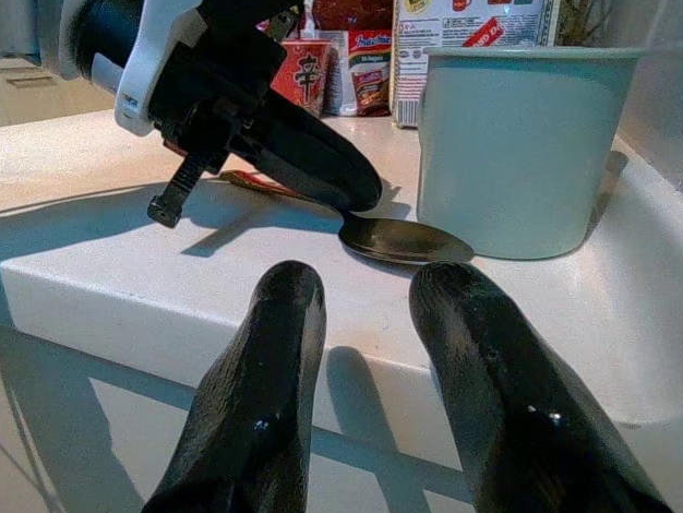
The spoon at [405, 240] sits 18.1 cm from the camera.
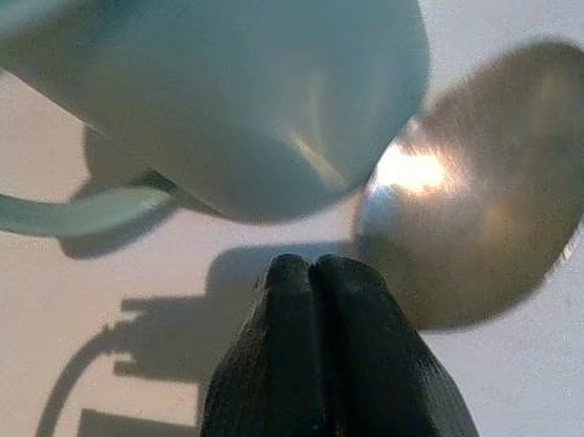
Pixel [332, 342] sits 7.2 cm from the camera.
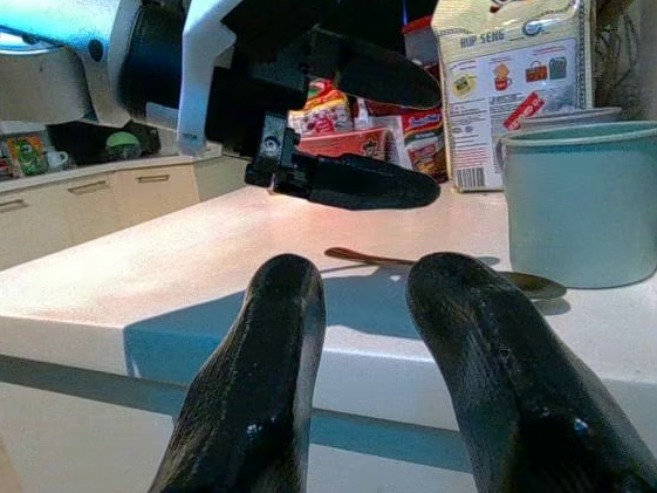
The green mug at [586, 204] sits 23.6 cm from the camera.
